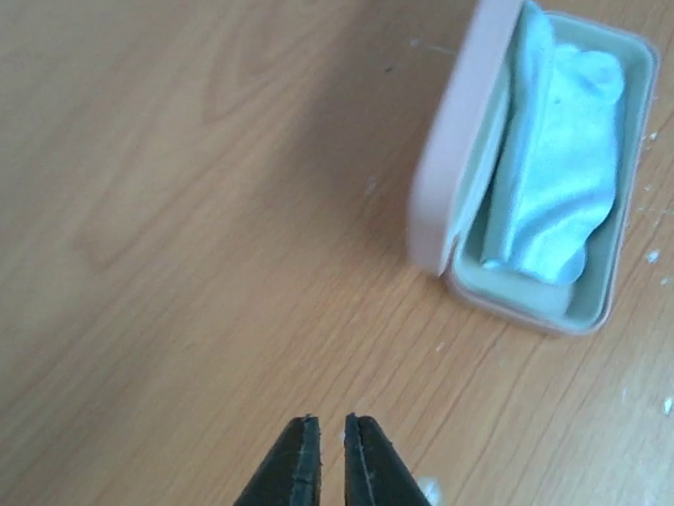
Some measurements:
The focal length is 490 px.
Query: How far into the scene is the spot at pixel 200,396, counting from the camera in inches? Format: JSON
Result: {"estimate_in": 7.8}
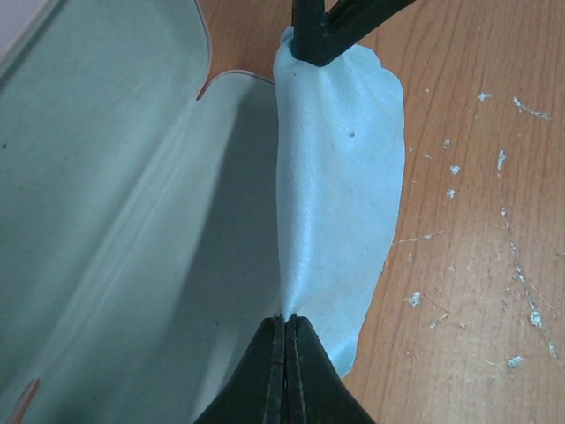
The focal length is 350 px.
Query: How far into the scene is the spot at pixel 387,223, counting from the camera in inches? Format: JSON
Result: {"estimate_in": 5.7}
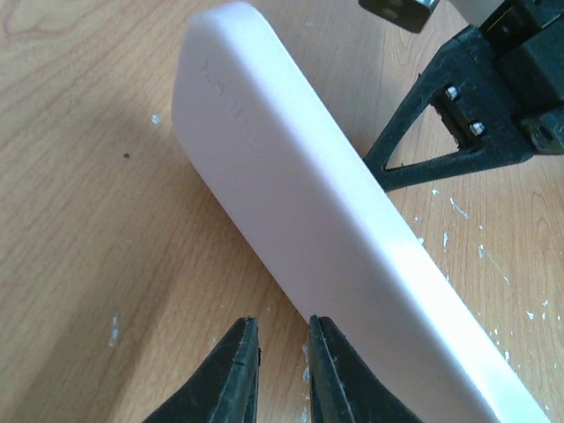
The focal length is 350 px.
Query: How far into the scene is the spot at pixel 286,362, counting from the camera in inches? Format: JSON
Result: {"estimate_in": 5.6}
